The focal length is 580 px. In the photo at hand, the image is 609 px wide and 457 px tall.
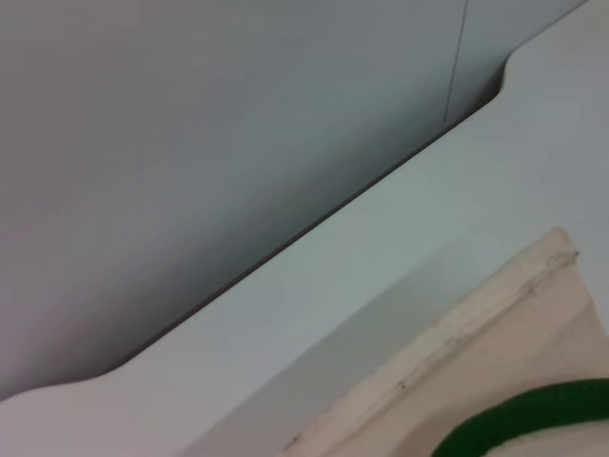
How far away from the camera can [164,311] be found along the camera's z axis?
1.098ft

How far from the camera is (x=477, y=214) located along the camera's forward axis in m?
0.342

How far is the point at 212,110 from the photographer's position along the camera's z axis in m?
0.266

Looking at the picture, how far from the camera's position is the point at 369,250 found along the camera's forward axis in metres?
0.332

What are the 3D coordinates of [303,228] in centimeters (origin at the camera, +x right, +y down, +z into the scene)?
(0.3, -0.2, 38.1)

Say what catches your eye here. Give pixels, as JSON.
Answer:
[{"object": "rope", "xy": [533, 419]}]

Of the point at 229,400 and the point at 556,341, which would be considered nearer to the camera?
the point at 556,341

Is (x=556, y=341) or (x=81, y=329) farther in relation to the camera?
(x=81, y=329)

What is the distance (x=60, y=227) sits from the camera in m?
0.248

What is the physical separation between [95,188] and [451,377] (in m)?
0.164

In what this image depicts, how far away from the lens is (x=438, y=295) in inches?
12.26

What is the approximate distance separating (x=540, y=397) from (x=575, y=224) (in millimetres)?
154

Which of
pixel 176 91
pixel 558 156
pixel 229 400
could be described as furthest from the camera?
pixel 558 156

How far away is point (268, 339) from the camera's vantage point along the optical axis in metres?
0.302

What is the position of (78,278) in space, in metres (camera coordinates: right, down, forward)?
(-0.103, 0.022, 0.273)

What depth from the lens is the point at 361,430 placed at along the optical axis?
0.207 m

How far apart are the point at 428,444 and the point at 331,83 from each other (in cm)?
18.8

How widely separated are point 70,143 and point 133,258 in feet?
0.259
